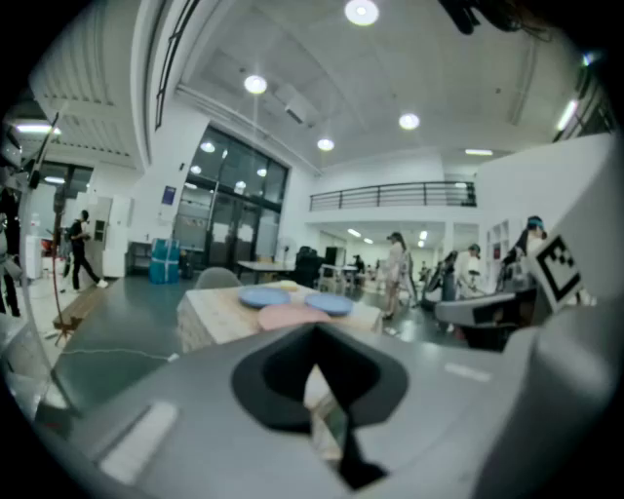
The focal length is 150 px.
By my estimate, the surface at (x=250, y=184) is 4.6 meters from the camera.
The 3D distance between the surface at (x=342, y=147) and the surface at (x=306, y=231) comes to 3.8 meters.
The depth of the surface at (x=430, y=146) is 3.6 meters.
Measured point to point, the surface at (x=360, y=246) and the surface at (x=352, y=241) are 0.5 meters apart.
In this image, the depth of the surface at (x=352, y=241) is roughly 7.5 meters.
Of the surface at (x=360, y=246) and the surface at (x=324, y=153), the more distant from the viewpoint is the surface at (x=360, y=246).
